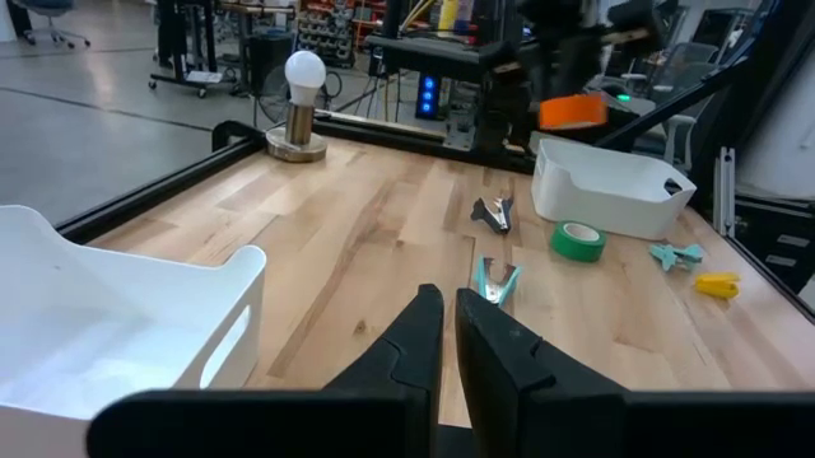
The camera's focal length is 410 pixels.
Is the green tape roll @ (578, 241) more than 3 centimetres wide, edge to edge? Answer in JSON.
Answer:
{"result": true}
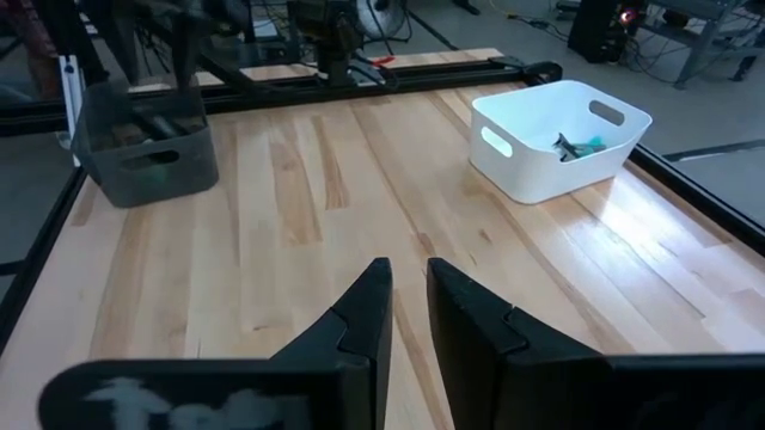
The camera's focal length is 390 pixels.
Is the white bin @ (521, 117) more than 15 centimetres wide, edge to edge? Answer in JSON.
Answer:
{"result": true}
